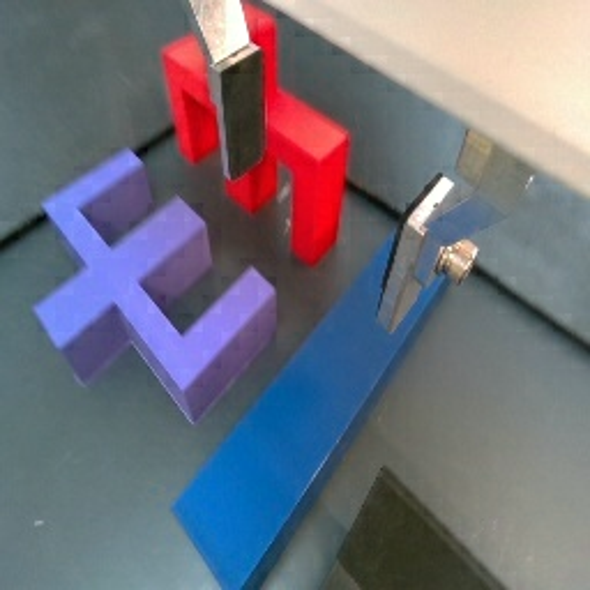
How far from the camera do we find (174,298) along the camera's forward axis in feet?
0.793

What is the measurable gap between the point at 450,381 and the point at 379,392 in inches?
2.08

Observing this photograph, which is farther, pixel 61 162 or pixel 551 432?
pixel 61 162

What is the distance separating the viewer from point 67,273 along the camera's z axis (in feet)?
0.833

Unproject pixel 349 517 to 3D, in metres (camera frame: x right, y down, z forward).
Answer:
(0.031, 0.083, 0.180)

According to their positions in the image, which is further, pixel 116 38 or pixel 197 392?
pixel 116 38

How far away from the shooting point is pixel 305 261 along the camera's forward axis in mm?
262

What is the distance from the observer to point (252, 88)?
0.133 meters

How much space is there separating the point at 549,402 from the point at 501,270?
0.069 meters

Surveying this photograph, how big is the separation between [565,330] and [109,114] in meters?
0.362

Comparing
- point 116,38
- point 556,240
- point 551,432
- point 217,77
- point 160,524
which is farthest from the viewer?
point 116,38

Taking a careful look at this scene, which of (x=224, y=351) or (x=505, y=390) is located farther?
(x=505, y=390)

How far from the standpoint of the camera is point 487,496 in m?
0.185

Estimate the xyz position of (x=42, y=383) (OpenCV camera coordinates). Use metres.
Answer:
(-0.146, 0.038, 0.212)

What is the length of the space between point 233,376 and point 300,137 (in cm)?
11.5

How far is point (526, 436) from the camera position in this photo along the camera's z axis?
0.658 feet

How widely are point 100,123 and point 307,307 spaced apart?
0.211 meters

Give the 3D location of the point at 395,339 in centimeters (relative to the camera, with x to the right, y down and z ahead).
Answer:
(5.5, 1.6, 18.7)

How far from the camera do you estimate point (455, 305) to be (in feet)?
0.803

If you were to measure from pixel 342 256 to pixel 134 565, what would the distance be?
0.620 feet

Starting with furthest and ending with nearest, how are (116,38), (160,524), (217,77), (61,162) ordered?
(116,38)
(61,162)
(160,524)
(217,77)

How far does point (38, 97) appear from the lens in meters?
0.272

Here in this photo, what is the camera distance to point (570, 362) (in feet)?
0.736
